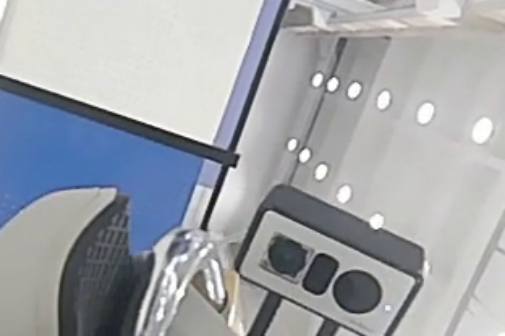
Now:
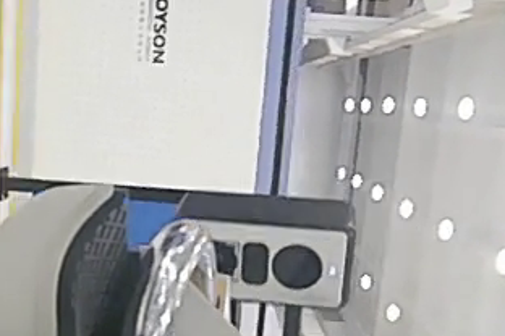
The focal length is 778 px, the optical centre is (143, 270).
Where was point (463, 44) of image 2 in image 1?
[440, 50]
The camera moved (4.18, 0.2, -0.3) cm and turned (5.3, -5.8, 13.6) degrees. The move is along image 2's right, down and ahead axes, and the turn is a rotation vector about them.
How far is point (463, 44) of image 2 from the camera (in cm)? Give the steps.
Same point in image 1: (440, 50)
Lens distortion: small
Corrected for the turn = (440, 50) rotated by (-5.3, 5.8, -13.6) degrees = (471, 45)
Disparity in x = 471 - 463 = 8 px, too small to triangulate
Depth ≈ 607.7 cm
